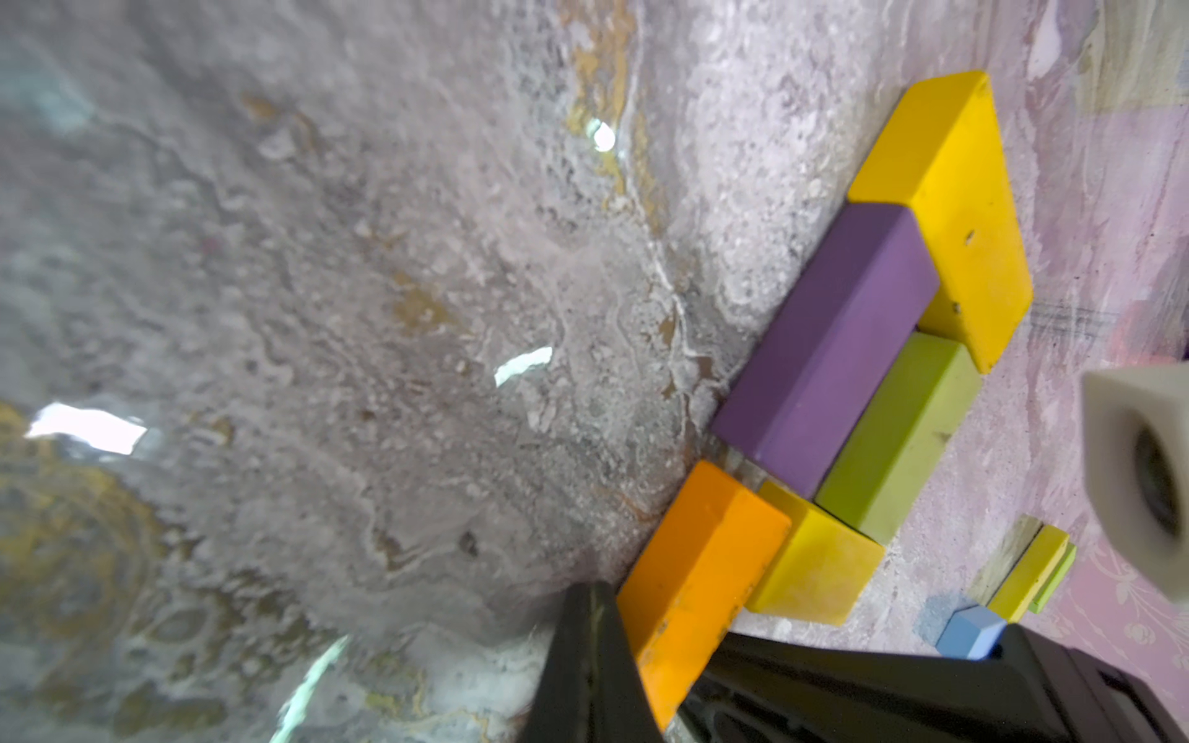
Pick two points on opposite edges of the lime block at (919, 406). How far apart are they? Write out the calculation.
Real size ≈ 6.0 cm
Edge pixels: (849, 526), (957, 341)
Apparent size = sqrt((957 - 849)^2 + (526 - 341)^2) = 214 px
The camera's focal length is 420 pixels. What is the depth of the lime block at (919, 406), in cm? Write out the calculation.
Depth = focal length * real size / apparent size = 420 * 6.0 / 214 = 11.8 cm
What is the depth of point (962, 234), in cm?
10.1
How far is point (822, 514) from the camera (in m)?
0.11
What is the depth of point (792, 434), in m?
0.09
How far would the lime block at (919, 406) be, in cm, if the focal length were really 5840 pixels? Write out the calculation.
Depth = focal length * real size / apparent size = 5840 * 6.0 / 214 = 163.7 cm
